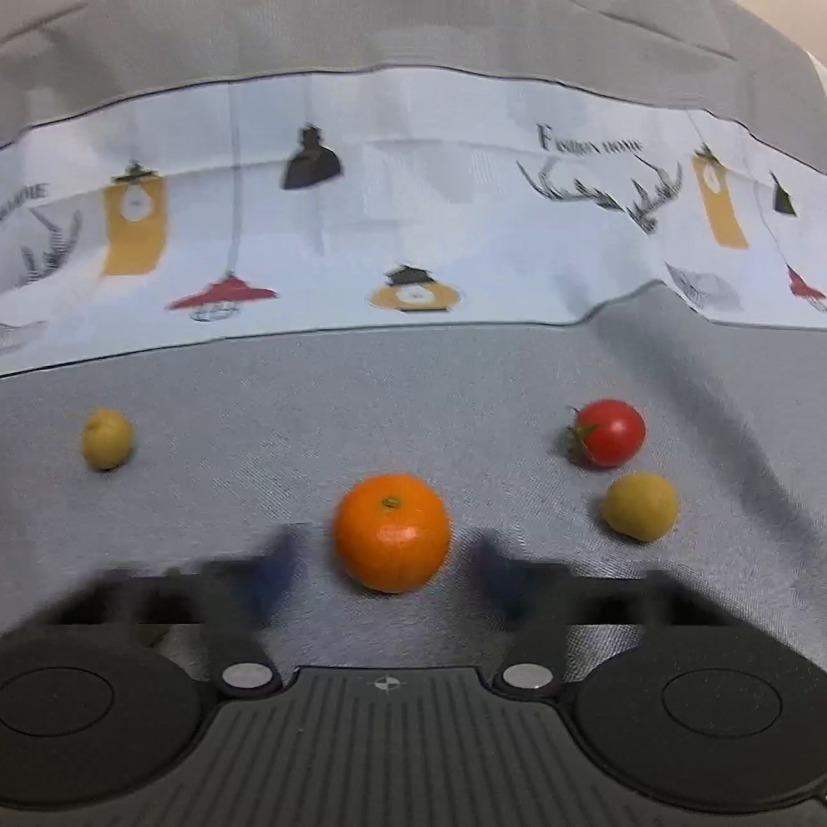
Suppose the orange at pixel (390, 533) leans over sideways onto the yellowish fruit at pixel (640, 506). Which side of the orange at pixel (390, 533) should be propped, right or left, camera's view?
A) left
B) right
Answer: B
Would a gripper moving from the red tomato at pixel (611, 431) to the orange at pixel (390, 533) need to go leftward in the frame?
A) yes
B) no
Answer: A
